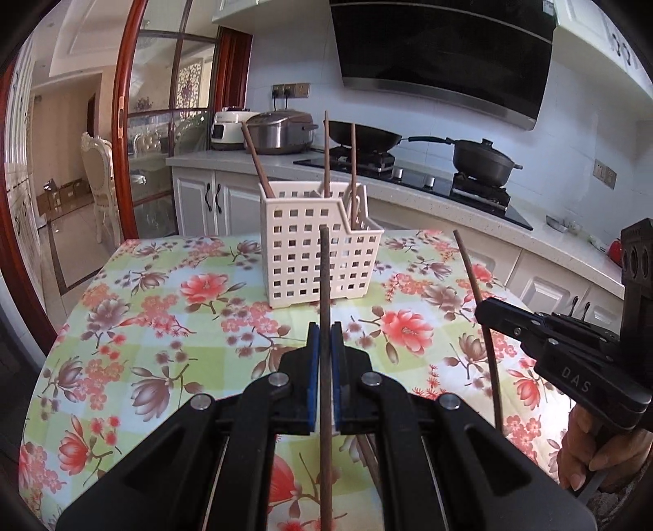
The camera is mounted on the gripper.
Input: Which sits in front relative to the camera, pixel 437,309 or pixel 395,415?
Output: pixel 395,415
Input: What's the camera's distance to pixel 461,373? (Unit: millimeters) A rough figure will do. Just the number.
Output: 251
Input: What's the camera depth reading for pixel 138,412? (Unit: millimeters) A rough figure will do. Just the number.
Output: 163
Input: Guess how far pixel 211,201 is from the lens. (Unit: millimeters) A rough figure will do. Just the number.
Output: 992
